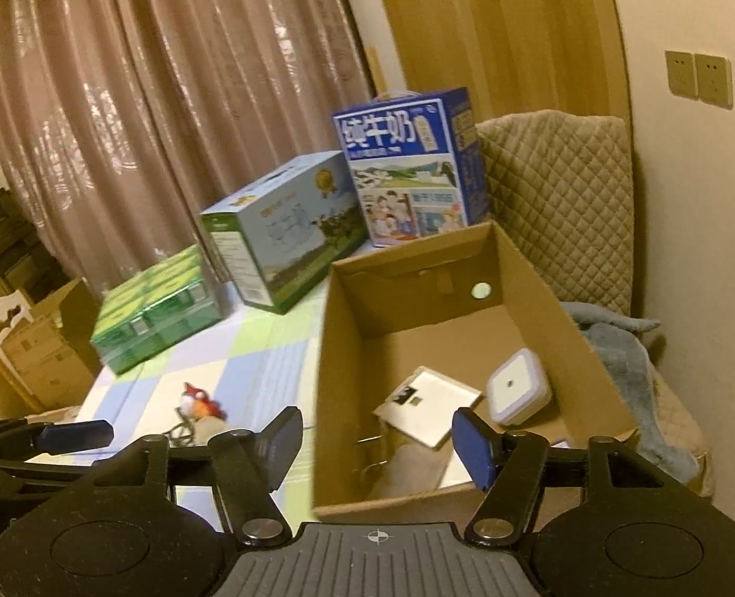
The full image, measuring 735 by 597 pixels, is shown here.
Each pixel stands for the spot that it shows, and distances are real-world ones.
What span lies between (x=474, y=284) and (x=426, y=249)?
8.7 centimetres

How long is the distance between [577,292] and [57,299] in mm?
1634

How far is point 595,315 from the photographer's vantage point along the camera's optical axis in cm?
75.3

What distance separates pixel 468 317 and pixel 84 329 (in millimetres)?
1332

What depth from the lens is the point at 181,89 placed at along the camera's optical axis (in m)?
1.283

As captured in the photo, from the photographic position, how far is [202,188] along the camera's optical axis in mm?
1486

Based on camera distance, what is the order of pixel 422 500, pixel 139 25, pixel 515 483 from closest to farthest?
1. pixel 515 483
2. pixel 422 500
3. pixel 139 25

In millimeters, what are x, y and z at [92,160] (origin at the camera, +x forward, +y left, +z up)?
(1399, 1255, 649)

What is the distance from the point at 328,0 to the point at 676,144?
126.9 centimetres

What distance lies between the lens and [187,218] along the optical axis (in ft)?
5.154

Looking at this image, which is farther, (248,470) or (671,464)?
(671,464)

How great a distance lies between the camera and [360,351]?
1.699 ft

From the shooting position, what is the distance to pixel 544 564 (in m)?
0.044

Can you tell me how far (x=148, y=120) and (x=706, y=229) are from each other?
184.1 centimetres

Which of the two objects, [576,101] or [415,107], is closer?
[415,107]

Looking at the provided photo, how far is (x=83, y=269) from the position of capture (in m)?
1.671

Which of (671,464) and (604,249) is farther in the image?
(604,249)

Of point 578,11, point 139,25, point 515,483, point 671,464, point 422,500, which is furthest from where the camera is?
point 139,25

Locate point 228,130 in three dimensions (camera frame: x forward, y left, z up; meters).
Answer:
(1.452, 0.574, 0.696)

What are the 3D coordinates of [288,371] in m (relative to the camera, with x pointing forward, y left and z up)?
(0.548, 0.113, -0.103)

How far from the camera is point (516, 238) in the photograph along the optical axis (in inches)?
29.17

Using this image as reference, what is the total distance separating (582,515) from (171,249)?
190.4cm

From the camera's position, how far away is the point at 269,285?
64.4 centimetres
